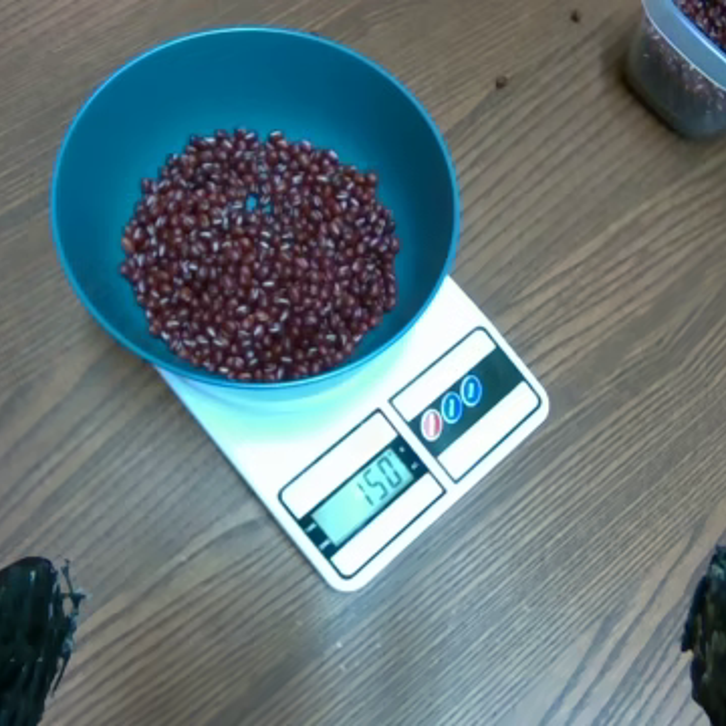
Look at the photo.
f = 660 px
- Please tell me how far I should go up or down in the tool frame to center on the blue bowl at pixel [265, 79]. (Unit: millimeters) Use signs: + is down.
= -58
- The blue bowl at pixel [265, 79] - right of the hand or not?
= Nope
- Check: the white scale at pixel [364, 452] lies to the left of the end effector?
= Yep
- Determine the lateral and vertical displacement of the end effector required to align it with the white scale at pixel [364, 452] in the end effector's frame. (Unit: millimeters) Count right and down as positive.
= [-11, 112]
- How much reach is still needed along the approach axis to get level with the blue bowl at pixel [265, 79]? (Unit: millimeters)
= 269
